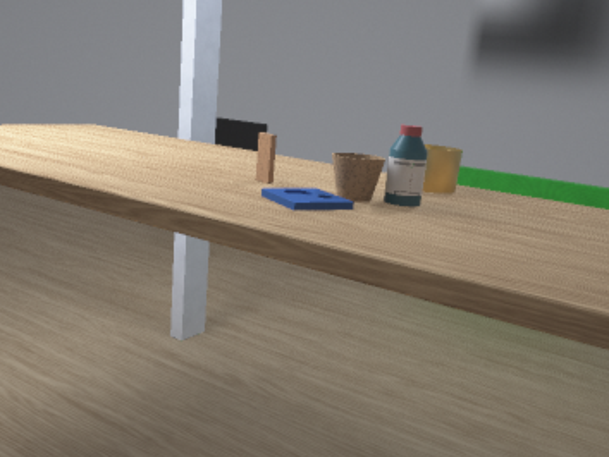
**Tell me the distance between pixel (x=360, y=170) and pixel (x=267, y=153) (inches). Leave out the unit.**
6.8

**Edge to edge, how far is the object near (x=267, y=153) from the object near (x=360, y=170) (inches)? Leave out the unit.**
4.1

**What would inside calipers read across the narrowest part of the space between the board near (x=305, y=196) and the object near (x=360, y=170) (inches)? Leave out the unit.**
0.8

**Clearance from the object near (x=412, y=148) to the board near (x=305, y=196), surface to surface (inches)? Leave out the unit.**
3.2

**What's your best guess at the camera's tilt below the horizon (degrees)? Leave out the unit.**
13

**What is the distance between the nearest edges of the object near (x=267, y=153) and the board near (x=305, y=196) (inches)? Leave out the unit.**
3.8

